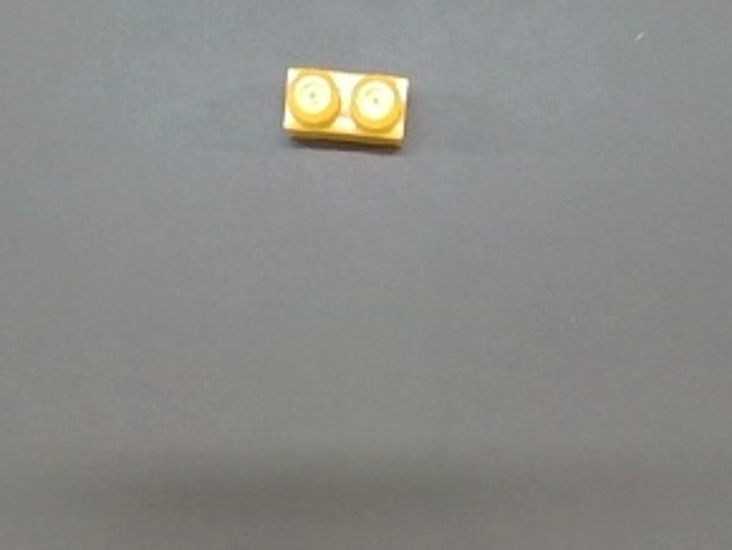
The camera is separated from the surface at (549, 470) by 0.557 m.
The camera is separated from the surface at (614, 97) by 0.551 m.
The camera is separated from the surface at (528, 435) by 0.556 m.
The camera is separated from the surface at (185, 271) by 0.551 m.
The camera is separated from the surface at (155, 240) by 0.550 m.
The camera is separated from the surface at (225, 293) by 0.551 m.
